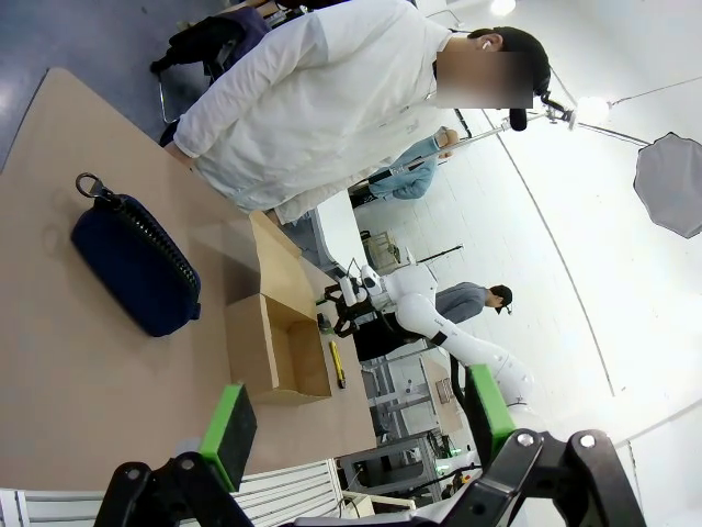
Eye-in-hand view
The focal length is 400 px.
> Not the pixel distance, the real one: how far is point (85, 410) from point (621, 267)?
About 474.8 cm.
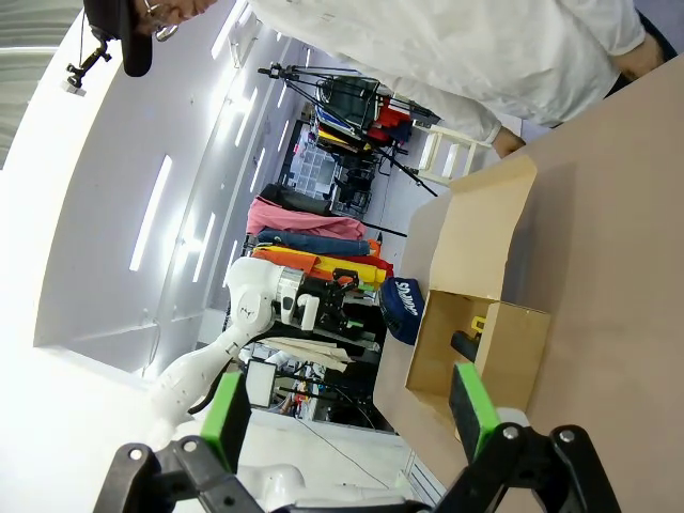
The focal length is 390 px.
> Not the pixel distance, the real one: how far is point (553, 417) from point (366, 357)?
About 197.6 cm.
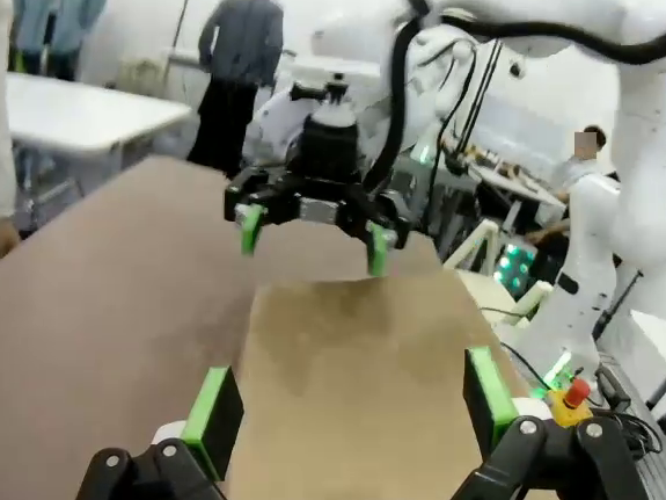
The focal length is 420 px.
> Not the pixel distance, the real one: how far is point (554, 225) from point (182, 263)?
About 226.2 cm.
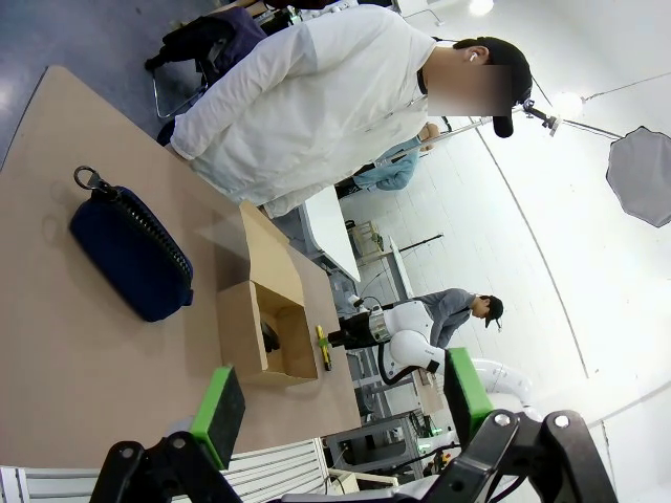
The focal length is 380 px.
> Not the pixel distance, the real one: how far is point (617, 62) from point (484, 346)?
About 416.2 cm.
